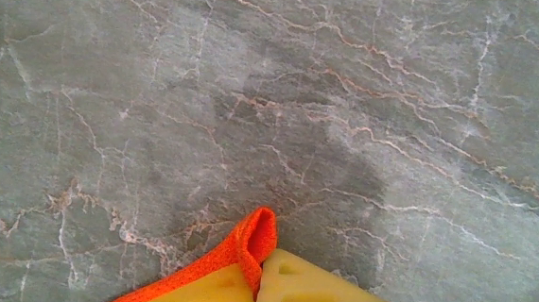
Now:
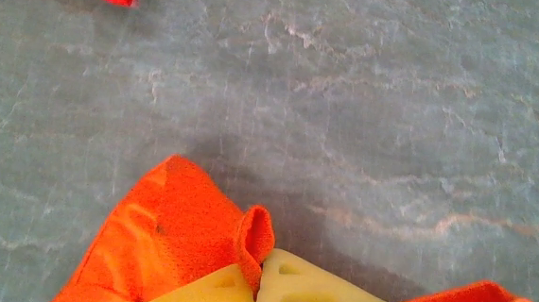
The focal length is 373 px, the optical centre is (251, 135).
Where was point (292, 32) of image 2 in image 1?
[130, 238]
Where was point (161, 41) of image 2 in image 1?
out of view
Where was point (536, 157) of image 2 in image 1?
out of view
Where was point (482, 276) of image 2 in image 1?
out of view
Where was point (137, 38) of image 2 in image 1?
out of view
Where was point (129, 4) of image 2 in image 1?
out of view
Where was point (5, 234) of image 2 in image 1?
out of view
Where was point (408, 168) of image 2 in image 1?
out of view
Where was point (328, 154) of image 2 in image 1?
out of view
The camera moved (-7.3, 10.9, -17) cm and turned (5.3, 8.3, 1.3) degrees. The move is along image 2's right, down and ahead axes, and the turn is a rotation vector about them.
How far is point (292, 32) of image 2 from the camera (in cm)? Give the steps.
Same point in image 1: (130, 238)
Lens distortion: small
Without the rotation = (130, 238) rotated by (-5.3, -8.3, -1.3) degrees = (65, 288)
Parallax in y = 288 − 32 = 256 px
Pixels from centre = 288 − 135 = 153 px
Depth = (focal length × move down − pixels from centre × move ahead) ÷ parallax = (373 × 10.9 − 153 × (-17)) ÷ 256 = (4065.7 − (-2601)) ÷ 256 = 6666.7 ÷ 256 = 26.0 cm
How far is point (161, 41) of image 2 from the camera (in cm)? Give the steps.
Same point in image 1: out of view, so can't triangulate
Depth ≈ 25.0 cm
